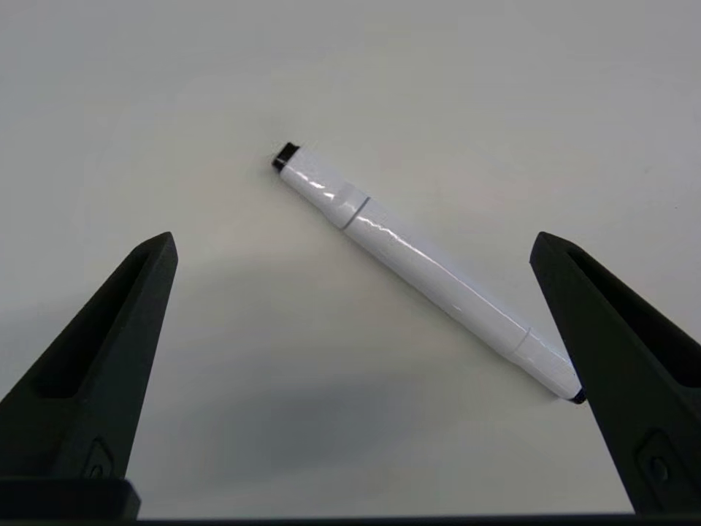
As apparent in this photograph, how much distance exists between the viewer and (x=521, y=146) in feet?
0.679

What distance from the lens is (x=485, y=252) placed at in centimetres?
20.2

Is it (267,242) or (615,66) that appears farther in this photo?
(615,66)

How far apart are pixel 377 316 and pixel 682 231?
141 mm

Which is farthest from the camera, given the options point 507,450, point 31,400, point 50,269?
point 507,450

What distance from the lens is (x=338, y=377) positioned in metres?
0.192

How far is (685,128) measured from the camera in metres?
0.217

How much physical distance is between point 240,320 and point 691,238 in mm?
199

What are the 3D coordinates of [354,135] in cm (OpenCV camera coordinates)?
(0.1, -5.3, 19.8)

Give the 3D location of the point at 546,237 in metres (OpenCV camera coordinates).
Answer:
(0.048, -0.006, 0.118)

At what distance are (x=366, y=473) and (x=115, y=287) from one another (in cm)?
13.8

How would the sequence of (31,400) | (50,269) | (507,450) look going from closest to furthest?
1. (31,400)
2. (50,269)
3. (507,450)

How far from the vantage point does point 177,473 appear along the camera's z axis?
0.182 m

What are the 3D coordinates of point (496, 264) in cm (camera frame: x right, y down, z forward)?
(6.1, 0.1, 20.3)

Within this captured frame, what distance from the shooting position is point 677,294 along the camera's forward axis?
8.36 inches

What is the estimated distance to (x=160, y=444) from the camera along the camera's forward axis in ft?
0.597

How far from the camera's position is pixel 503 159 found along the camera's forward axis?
206 mm

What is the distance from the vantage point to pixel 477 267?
0.661ft

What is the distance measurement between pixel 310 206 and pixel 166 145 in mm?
64

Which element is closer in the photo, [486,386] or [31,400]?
[31,400]

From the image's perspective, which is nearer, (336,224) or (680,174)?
(336,224)

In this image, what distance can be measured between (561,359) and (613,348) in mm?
116

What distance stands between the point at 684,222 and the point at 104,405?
0.237 metres
